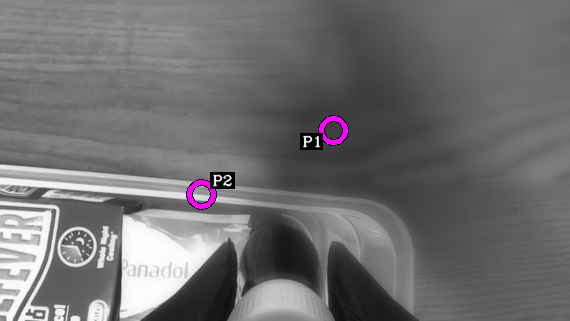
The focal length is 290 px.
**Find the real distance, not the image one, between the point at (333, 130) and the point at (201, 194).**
0.101 m

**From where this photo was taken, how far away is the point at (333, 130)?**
0.204 m

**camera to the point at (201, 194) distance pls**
0.192 m

